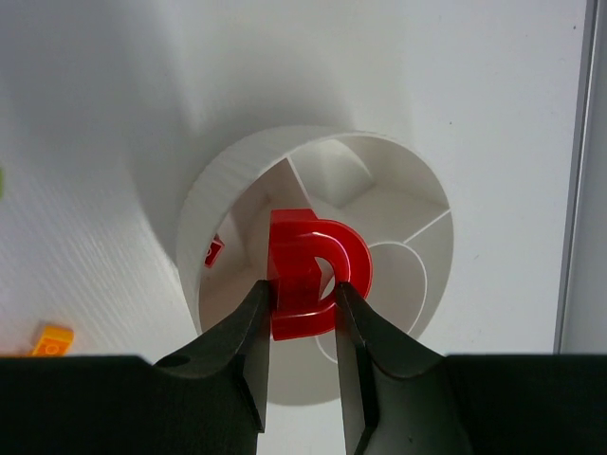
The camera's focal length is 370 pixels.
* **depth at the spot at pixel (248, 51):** 219 mm.
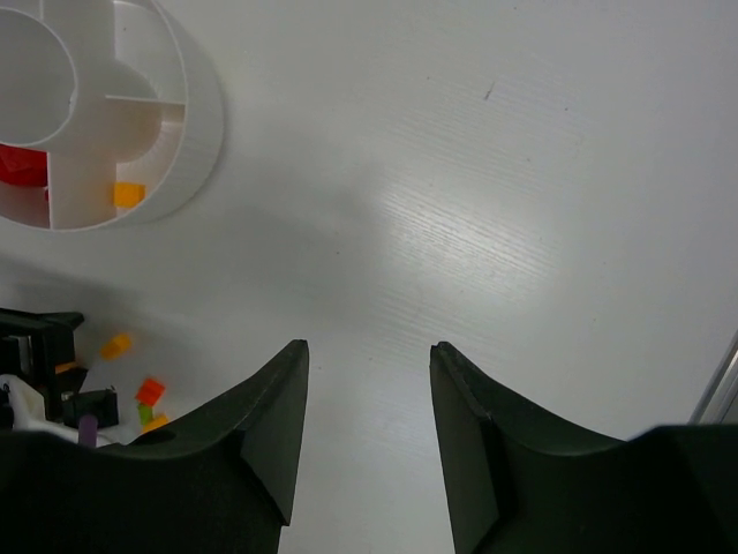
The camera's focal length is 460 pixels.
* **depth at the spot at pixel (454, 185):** 344 mm.
